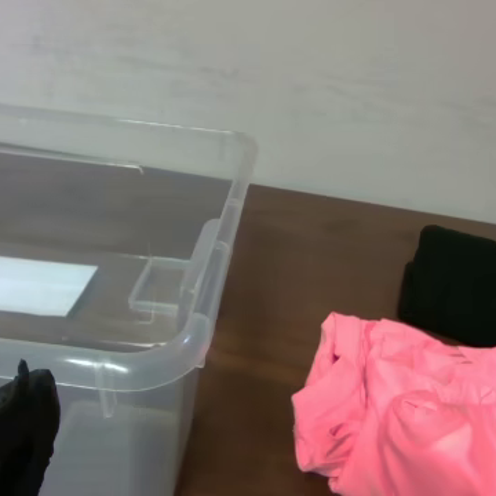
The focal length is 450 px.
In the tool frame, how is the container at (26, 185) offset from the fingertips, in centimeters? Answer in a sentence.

The TCP reaches the container at (26, 185) after a tool-frame translation of 22.3 centimeters to the left, 4.2 centimeters down and 30.3 centimeters forward.

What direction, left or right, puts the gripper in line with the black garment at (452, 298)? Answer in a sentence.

The black garment at (452, 298) lies to the gripper's right.

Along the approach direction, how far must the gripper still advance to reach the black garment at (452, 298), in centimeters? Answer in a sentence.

The remaining forward travel before the fingers are even with the black garment at (452, 298) is 25.9 centimeters.

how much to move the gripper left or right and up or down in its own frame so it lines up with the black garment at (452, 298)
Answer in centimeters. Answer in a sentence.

The in-plane displacement from the gripper axis to the black garment at (452, 298) amounts to 14.7 centimeters to the right and 12.8 centimeters down.

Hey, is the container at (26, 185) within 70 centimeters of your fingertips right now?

yep

